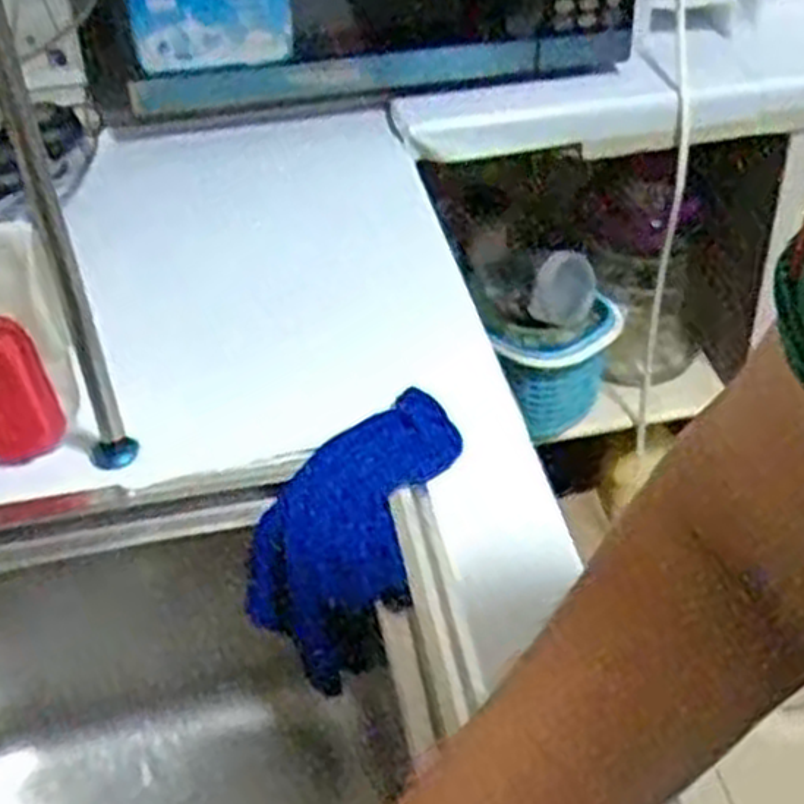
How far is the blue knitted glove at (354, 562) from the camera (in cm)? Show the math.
Edges: (438, 402), (303, 670)
Physical size ≈ 20.1 cm
Size in pixels = sqrt((438 - 303)^2 + (670 - 402)^2) = 300 px
Focal length ≈ 1100 px
Distance from the camera = focal length * physical size / size in pixels = 1100 * 20.1 / 300 = 73.7 cm
